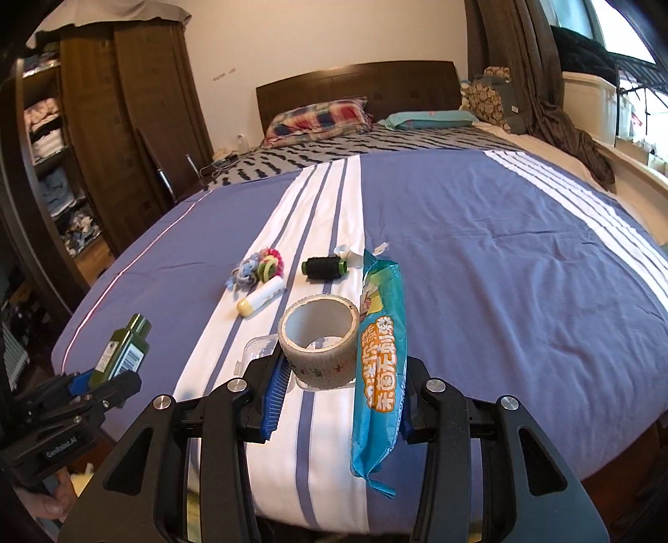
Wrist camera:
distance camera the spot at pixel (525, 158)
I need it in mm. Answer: 649mm
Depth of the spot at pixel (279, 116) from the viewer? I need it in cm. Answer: 140.5cm
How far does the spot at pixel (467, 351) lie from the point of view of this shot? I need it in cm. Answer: 19.2cm
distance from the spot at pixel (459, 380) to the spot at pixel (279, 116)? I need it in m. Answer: 1.712m
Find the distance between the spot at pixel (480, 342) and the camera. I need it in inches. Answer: 7.7in
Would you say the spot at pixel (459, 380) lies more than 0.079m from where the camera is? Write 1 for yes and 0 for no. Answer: 1
